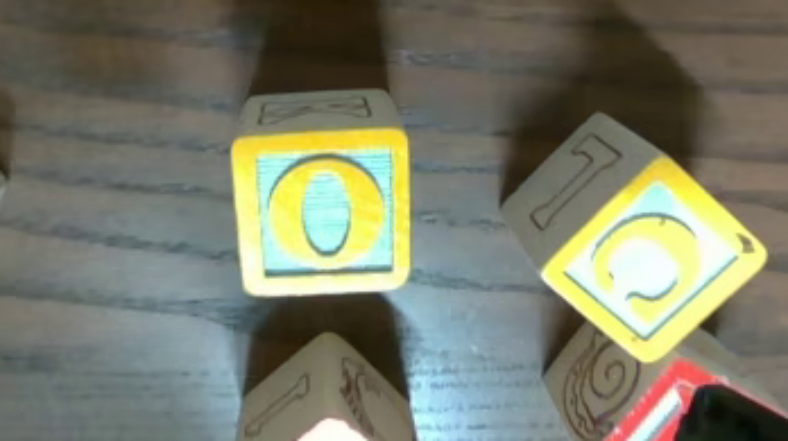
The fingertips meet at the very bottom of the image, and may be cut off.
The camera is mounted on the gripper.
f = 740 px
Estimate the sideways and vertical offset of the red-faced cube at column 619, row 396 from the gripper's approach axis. right: 6.1 cm and down: 3.1 cm
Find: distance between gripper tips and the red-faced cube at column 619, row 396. 7.8 cm
